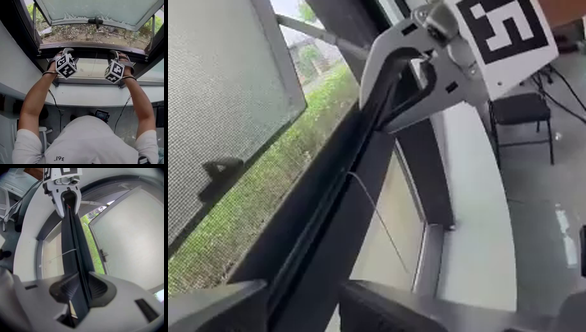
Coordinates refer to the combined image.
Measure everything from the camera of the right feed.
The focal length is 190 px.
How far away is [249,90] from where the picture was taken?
16.08 inches

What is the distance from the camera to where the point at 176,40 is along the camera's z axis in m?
0.209

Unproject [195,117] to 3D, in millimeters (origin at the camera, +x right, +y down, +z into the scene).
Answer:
(-347, -114, 270)

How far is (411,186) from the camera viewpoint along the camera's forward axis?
79.5 centimetres

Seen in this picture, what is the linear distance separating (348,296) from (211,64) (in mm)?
495

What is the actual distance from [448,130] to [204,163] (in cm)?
155.2

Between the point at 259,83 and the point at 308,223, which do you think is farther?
the point at 259,83

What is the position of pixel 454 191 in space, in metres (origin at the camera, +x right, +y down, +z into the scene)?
(0.412, 0.125, 1.054)

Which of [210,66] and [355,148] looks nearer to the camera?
[355,148]

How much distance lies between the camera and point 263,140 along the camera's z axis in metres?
0.446

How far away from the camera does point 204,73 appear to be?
282 mm

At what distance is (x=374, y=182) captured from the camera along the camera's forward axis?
0.893 feet

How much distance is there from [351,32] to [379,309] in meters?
0.577

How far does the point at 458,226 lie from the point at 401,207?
317mm

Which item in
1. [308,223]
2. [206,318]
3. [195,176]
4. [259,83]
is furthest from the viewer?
[259,83]

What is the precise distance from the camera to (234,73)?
0.358 m

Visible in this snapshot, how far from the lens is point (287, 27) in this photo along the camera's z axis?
1.508ft
